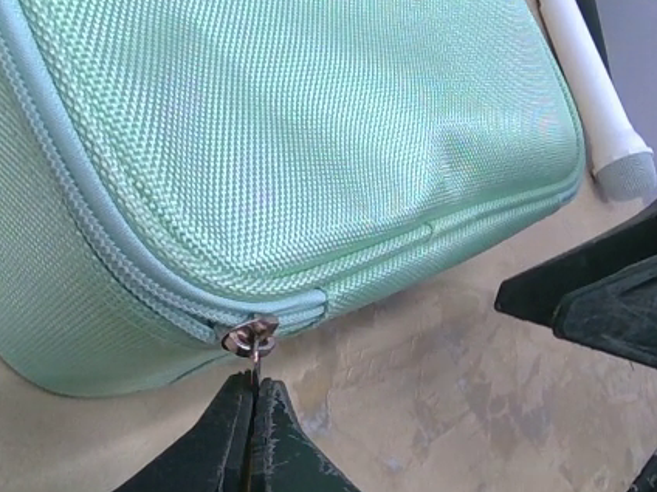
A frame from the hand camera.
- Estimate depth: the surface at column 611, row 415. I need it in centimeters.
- about 43.4 centimeters
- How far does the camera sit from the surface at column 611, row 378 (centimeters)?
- about 45.5 centimeters
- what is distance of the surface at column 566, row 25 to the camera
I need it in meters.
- about 0.601 meters
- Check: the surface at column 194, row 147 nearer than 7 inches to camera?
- yes
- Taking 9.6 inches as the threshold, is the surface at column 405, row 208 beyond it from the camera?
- no
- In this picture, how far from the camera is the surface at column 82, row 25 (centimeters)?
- about 12.2 centimeters
